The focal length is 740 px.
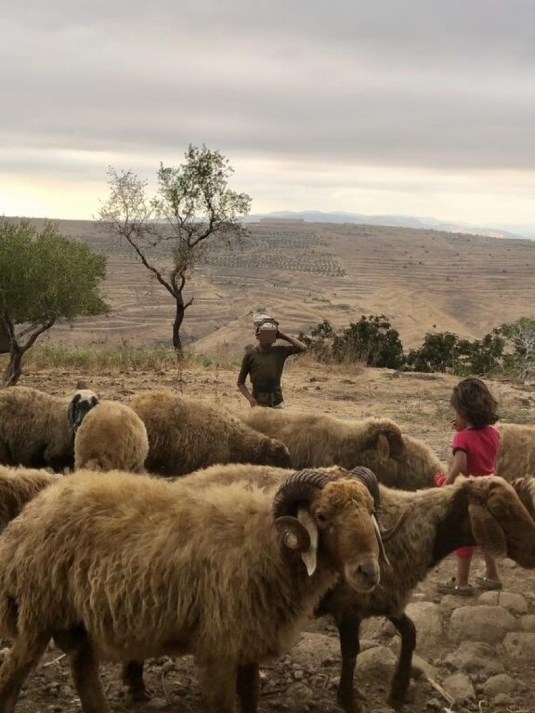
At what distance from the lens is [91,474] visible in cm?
466

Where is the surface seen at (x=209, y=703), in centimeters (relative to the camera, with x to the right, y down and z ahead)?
(-32, 190, 405)

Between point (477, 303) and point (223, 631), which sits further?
point (477, 303)

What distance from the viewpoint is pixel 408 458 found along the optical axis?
8281 mm

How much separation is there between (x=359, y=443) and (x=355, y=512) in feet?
14.9

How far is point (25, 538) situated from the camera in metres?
4.31

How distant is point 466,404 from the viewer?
6.06 meters

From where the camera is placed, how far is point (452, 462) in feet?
20.4

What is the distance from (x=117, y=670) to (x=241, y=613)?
65.8 inches

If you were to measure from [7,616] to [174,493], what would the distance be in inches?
47.4

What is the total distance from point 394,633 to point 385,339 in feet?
55.3

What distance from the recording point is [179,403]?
861 cm

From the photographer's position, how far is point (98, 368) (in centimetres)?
1739

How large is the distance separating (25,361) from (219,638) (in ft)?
53.7

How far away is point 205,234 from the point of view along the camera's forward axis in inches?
1123

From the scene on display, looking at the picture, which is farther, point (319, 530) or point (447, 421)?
point (447, 421)

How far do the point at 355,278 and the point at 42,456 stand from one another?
70.6 metres

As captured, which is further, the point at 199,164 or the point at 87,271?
the point at 199,164

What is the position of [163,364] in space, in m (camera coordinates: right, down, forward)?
(-2.57, 0.21, 18.12)

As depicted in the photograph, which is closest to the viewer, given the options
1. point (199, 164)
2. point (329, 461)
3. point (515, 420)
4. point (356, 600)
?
point (356, 600)

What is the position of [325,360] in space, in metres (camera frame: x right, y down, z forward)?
(1.56, 0.11, 19.77)

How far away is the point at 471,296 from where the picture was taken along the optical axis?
7331 centimetres

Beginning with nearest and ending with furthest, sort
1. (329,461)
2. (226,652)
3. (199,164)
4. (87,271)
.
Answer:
(226,652), (329,461), (87,271), (199,164)
